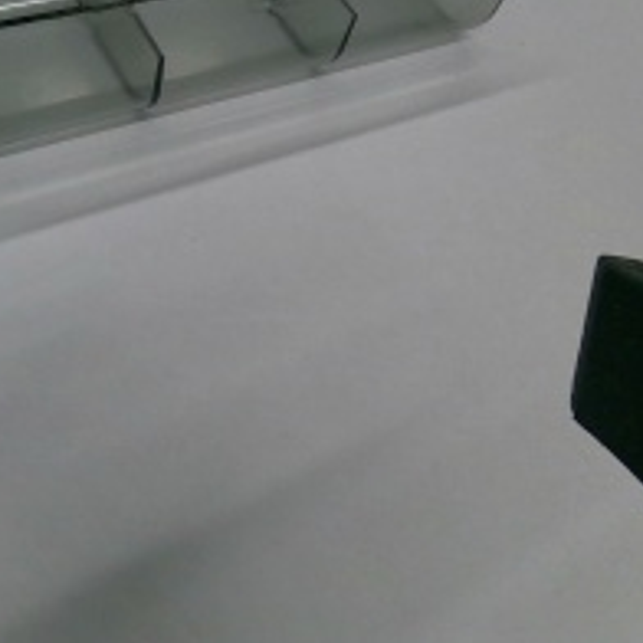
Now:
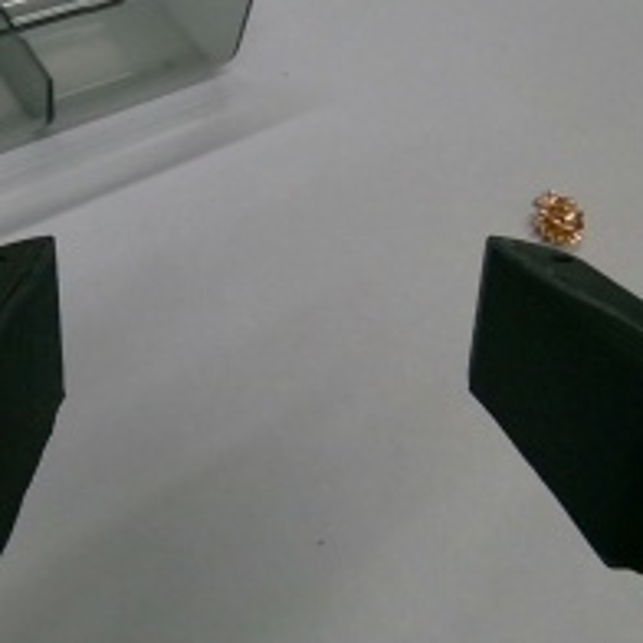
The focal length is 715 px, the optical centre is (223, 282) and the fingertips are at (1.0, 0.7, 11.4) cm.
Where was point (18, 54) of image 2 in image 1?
out of view
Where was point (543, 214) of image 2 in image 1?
out of view
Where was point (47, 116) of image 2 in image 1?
[336, 52]
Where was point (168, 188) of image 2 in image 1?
[429, 131]
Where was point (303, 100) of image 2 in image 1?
[540, 67]
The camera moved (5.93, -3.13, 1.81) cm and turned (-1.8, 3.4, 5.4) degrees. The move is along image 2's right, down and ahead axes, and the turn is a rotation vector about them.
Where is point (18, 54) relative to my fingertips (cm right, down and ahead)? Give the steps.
Match in image 1: out of view, so can't triangulate
Depth by eye ≈ 16.2 cm
Right of the camera = (x − centre x) × depth / focal length = (18 − 223) × 16.2 / 715 = -4.6 cm
Down from the camera = (y − centre y) × depth / focal length = (54 − 282) × 16.2 / 715 = -5.2 cm
From the fingertips = (right, down, depth) − fingertips = (-4.6, -5.2, 16.2) − (1.0, 0.7, 11.4) = (-5.6, -5.9, 4.8) cm
Between the fingers? no
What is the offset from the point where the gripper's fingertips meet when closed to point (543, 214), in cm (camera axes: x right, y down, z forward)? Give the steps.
Match in image 1: out of view, so can't triangulate
Depth by eye ≈ 21.4 cm
Right of the camera = (x − centre x) × depth / focal length = (543 − 223) × 21.4 / 715 = 9.6 cm
Down from the camera = (y − centre y) × depth / focal length = (214 − 282) × 21.4 / 715 = -2.0 cm
From the fingertips = (right, down, depth) − fingertips = (9.6, -2.0, 21.4) − (1.0, 0.7, 11.4) = (8.6, -2.7, 10.0) cm
Between the fingers? no
